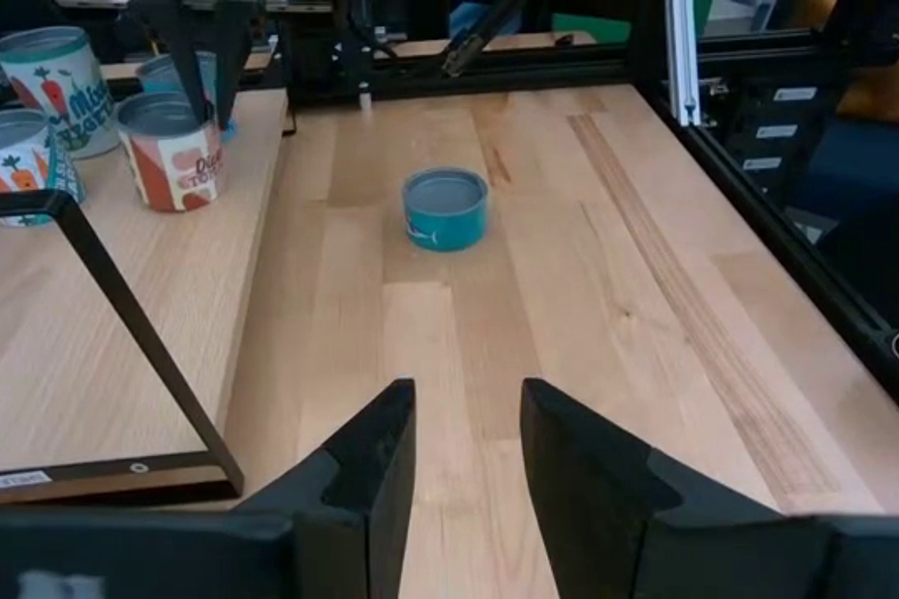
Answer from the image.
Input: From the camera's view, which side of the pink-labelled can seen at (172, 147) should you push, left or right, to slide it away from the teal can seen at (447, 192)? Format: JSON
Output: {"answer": "right"}
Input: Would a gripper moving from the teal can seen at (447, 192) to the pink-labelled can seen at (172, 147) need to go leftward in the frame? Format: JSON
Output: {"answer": "yes"}
